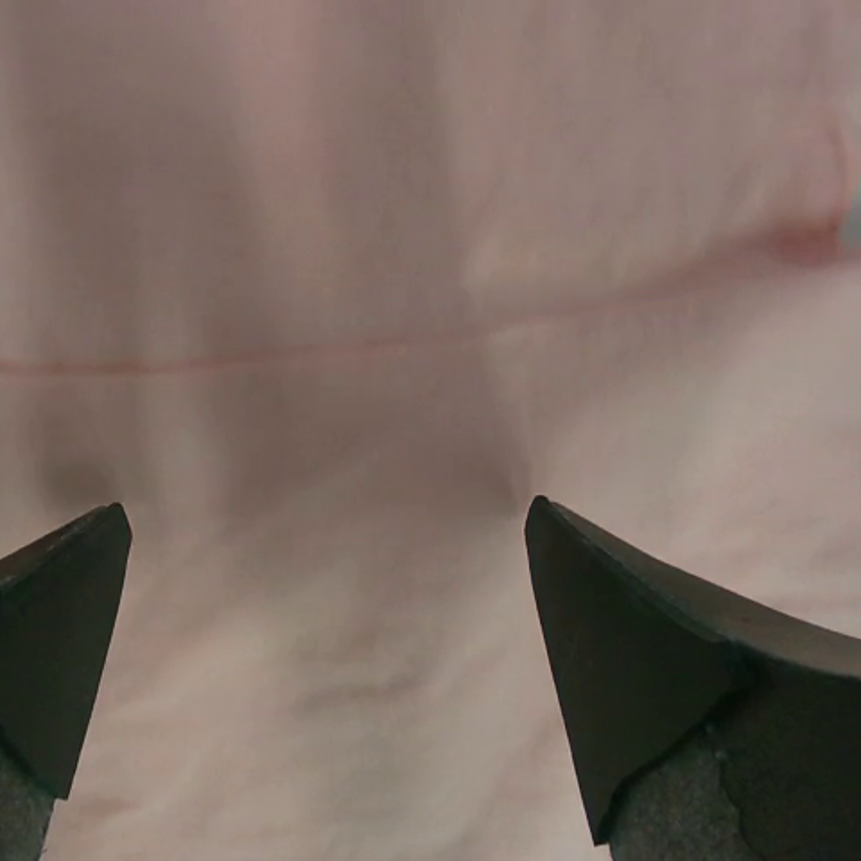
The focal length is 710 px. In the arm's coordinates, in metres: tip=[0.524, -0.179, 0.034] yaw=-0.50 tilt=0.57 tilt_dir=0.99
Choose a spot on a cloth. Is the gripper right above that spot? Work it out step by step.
Cloth: at (318, 282)
Where the gripper would land: (319, 489)
Gap right in the image ≈ 0.000 m
Gap up in the image ≈ 0.048 m
Image right, in the arm's axes = (cos(yaw), sin(yaw)) = (cos(-0.50), sin(-0.50)) = (0.878, -0.479)
Image up, in the arm's axes = (-sin(yaw), cos(yaw)) = (0.479, 0.878)
Move = gap right × image right + gap up × image up = 0.000 × (0.878, -0.479) + 0.048 × (0.479, 0.878) = (0.023, 0.042) m
Target = tip + move = (0.524, -0.179) + (0.023, 0.042) = (0.547, -0.137) m
Length of the move = √(0.023² + 0.042²) = 0.048 m
Lined up (within 0.02 m)? 0.048 ≥ 0.02, so no
